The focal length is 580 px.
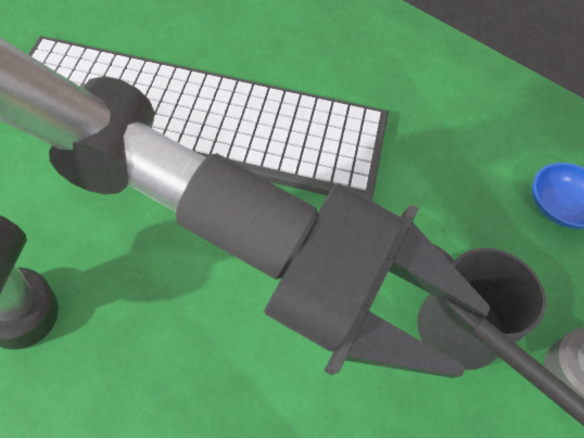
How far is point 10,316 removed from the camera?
476mm

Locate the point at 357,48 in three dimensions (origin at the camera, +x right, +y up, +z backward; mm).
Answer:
(83, 217, -759)

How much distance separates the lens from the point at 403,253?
381 millimetres

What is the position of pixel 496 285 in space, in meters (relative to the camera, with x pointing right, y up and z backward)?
(0.187, -0.062, -0.551)

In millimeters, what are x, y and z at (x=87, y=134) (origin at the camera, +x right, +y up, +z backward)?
(-124, 51, -346)

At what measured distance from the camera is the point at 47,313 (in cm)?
49.5

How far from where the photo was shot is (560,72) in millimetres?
2063

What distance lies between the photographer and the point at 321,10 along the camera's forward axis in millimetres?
792

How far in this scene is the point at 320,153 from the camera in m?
0.64

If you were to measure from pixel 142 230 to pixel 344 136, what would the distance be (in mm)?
245

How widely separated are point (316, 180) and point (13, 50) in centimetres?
37.1

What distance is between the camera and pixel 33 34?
28.27 inches

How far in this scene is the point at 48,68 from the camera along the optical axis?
0.32 m

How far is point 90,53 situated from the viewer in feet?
2.25

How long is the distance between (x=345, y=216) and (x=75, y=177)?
179 millimetres
